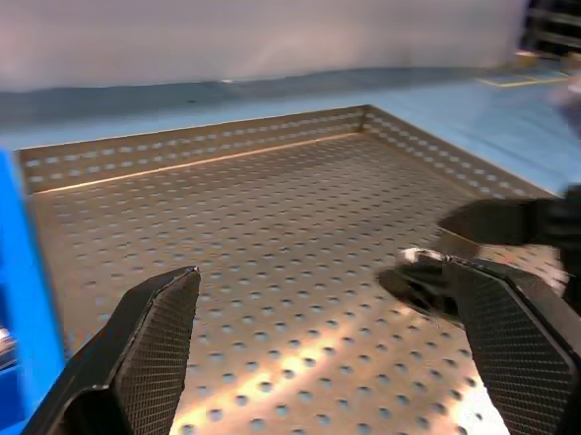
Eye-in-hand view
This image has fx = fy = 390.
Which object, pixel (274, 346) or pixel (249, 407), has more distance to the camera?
Pixel (274, 346)
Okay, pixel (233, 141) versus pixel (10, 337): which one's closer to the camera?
Pixel (10, 337)
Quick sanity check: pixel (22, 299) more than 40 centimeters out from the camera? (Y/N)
N
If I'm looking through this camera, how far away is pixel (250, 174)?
38.2 centimeters
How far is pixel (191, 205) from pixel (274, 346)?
15.2 centimeters
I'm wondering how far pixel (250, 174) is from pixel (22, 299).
24.1 centimeters
